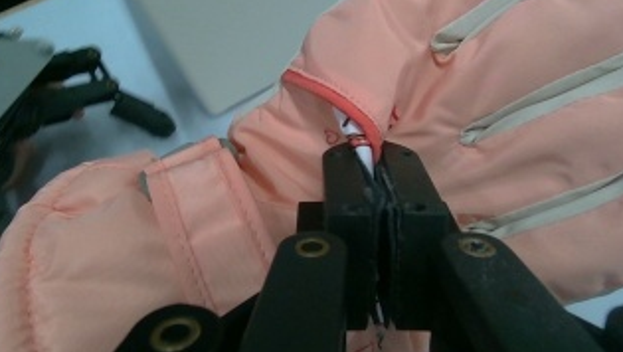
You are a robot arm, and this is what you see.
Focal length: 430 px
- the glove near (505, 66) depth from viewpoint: 0.09 m
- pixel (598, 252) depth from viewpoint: 0.09 m
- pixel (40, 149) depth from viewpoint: 0.31 m
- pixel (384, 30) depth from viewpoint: 0.09 m
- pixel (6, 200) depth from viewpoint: 0.23 m
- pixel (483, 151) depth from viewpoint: 0.10 m
